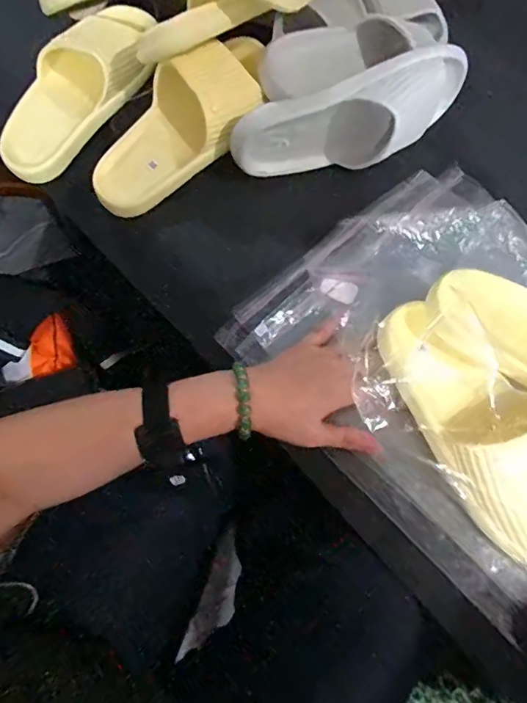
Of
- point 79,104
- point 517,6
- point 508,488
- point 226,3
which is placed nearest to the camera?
point 508,488

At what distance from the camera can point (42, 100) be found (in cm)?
57.1

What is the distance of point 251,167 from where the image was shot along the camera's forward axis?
0.530 meters

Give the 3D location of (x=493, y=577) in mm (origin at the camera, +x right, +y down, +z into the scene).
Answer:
(186, 183, 380)

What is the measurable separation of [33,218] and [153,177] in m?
1.126

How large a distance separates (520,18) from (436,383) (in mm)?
814

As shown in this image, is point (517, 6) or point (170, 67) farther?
point (517, 6)

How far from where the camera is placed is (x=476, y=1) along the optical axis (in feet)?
2.792

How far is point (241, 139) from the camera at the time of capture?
1.624ft

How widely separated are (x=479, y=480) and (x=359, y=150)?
395 millimetres

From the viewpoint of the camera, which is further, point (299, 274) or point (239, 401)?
point (299, 274)

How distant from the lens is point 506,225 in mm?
443

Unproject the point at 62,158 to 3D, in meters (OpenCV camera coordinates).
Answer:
(-0.237, -0.226, 0.551)

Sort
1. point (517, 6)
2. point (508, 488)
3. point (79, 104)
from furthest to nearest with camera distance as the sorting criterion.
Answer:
point (517, 6) > point (79, 104) > point (508, 488)

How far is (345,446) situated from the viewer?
0.407 meters

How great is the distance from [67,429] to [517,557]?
361 mm

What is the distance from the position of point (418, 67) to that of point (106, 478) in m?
0.503

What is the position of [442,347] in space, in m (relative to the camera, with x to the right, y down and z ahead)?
(0.164, -0.004, 0.428)

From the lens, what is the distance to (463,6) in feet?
2.801

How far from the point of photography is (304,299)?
1.569 feet

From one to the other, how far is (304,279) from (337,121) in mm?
184

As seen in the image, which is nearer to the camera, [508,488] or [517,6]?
[508,488]

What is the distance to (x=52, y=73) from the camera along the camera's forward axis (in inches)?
21.83
